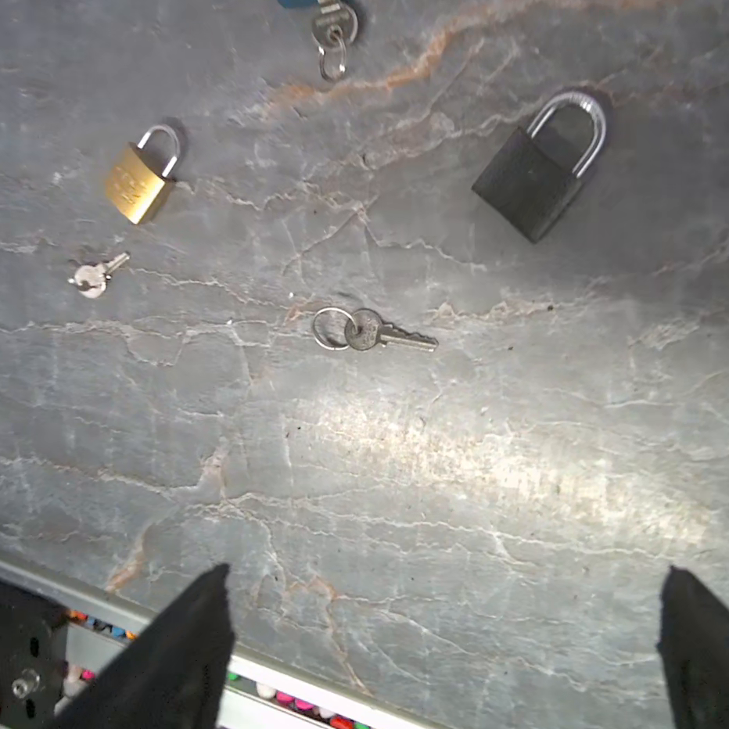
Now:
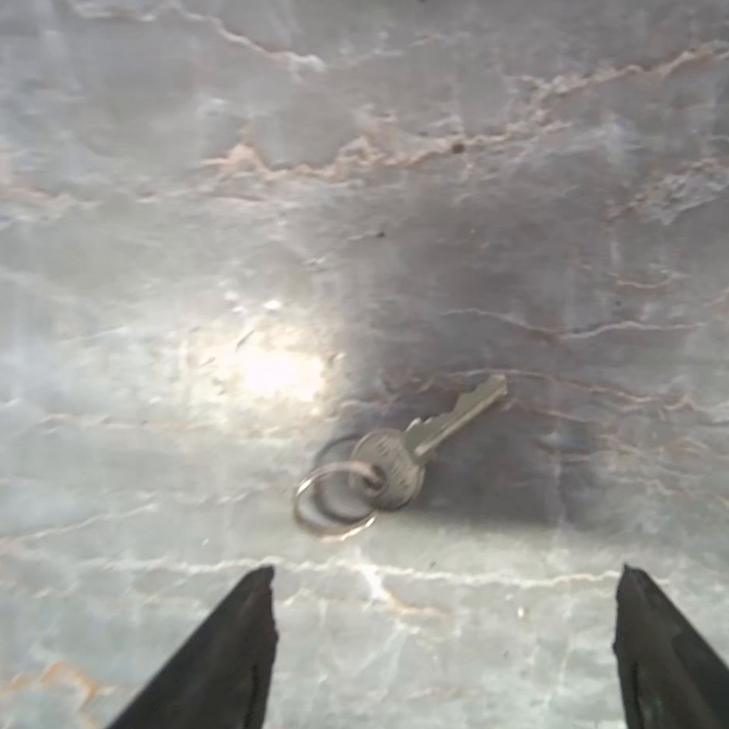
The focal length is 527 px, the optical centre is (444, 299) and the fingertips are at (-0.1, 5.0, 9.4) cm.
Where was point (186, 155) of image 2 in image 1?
[419, 307]
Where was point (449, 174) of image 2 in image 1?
[545, 320]
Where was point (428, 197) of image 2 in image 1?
[534, 331]
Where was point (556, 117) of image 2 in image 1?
[600, 295]
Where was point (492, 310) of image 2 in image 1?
[567, 389]
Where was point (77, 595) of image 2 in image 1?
[334, 535]
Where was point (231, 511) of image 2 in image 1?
[422, 492]
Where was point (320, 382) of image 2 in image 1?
[475, 423]
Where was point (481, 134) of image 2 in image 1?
[562, 302]
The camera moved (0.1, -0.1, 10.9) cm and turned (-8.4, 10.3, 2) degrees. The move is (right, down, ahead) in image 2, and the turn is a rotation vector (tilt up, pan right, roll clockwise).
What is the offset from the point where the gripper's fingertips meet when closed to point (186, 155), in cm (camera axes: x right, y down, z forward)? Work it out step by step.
In image 1: (419, 307)
Lens distortion: small
With the camera's turn undone = (419, 307) rotated by (8.4, -10.3, -2) degrees = (320, 231)
Shift in x = 320 − 186 = 134 px
Pixels from centre = 320 − 444 = -124 px
Depth = (focal length × move right − pixels from centre × move ahead) / shift = (527 × 0.1 − (-124) × 10.9) / 134 = (52.7 − (-1351.6)) / 134 = 1404.3 / 134 = 10.5 cm
Right of the camera = (x − centre x) × depth / focal length = (186 − 444) × 10.5 / 527 = -5.1 cm
Down from the camera = (y − centre y) × depth / focal length = (155 − 299) × 10.5 / 527 = -2.9 cm
Offset = (right, down, depth) − fingertips = (-5.1, -2.9, 10.5) − (-0.1, 5.0, 9.4) = (-5.0, -7.9, 1.1) cm
Would closing now pinch that exact spot? no
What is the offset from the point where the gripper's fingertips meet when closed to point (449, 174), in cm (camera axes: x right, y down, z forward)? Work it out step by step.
In image 1: (545, 320)
Lens distortion: small, but non-square pixels can throw off triangulation
Depth by eye ≈ 10.3 cm
Right of the camera = (x − centre x) × depth / focal length = (449 − 444) × 10.3 / 527 = 0.1 cm
Down from the camera = (y − centre y) × depth / focal length = (174 − 299) × 10.3 / 527 = -2.4 cm
Offset = (right, down, depth) − fingertips = (0.1, -2.4, 10.3) − (-0.1, 5.0, 9.4) = (0.2, -7.4, 0.9) cm
Would closing now pinch that exact spot? no
